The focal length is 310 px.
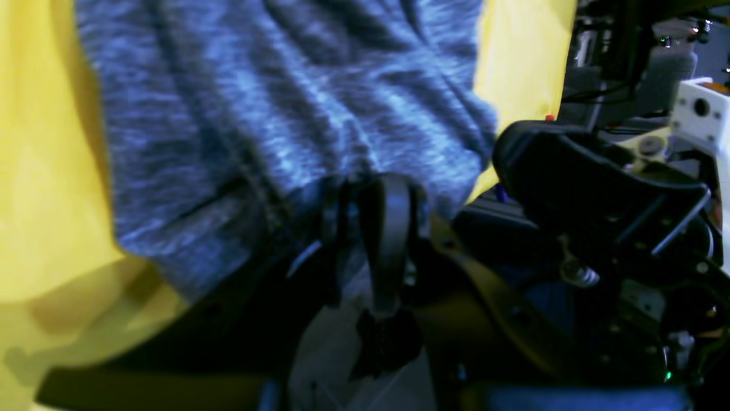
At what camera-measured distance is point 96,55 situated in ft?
0.297

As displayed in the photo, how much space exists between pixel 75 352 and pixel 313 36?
15.1 centimetres

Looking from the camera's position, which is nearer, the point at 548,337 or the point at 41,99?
the point at 548,337

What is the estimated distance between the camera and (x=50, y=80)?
91 mm

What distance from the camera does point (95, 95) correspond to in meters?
0.093

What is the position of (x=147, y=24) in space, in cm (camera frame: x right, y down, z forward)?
(-6.7, -5.5, 9.1)

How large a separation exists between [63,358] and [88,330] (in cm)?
1.2

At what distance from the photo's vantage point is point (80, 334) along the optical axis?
11.3cm

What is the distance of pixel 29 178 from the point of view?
0.095m

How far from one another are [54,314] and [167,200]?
5.8 centimetres

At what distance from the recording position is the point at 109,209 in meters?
0.109

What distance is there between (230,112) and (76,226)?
67 millimetres

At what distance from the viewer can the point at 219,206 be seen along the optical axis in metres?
0.112

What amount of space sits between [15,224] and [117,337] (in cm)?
5.5

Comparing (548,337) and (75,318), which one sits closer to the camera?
(548,337)

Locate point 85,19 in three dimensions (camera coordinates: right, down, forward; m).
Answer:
(-0.085, -0.056, 0.090)

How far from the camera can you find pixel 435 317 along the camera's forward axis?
8.1cm

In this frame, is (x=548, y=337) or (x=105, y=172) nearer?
(x=548, y=337)

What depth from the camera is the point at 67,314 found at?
0.109m

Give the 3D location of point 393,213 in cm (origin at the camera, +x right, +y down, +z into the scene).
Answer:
(0.7, 0.1, 9.3)
